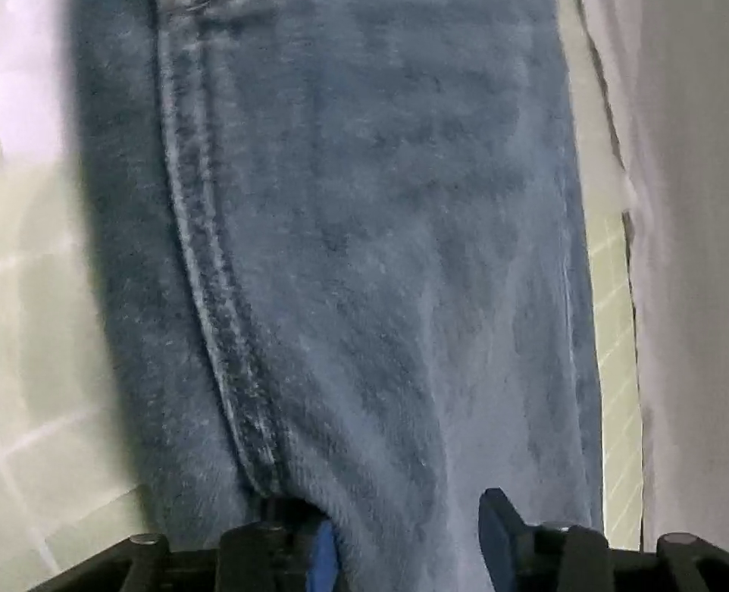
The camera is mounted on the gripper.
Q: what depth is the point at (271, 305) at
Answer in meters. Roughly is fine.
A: Roughly 0.13 m.
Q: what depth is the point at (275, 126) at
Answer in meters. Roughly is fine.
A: Roughly 0.13 m.
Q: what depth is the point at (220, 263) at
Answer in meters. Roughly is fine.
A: Roughly 0.12 m.
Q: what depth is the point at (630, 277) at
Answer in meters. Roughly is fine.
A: Roughly 0.41 m.
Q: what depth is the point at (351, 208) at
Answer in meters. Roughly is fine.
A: Roughly 0.15 m.
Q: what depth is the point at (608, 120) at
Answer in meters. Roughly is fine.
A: Roughly 0.38 m.
